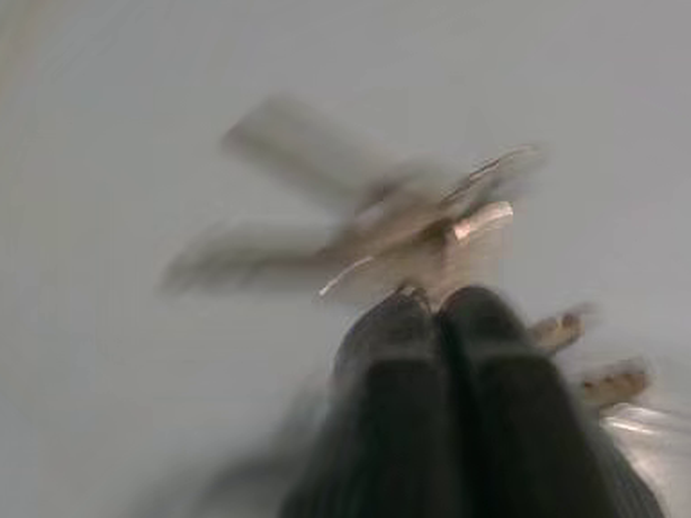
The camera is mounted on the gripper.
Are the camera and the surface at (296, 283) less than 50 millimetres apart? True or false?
False.
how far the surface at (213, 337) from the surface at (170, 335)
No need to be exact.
~7 millimetres.
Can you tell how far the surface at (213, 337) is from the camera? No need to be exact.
~124 millimetres.
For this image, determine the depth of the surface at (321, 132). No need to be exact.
~158 millimetres.
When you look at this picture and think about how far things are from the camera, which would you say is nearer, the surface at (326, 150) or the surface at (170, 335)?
The surface at (170, 335).
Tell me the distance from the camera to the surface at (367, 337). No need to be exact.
~98 millimetres.
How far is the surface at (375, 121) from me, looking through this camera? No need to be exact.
~162 millimetres.
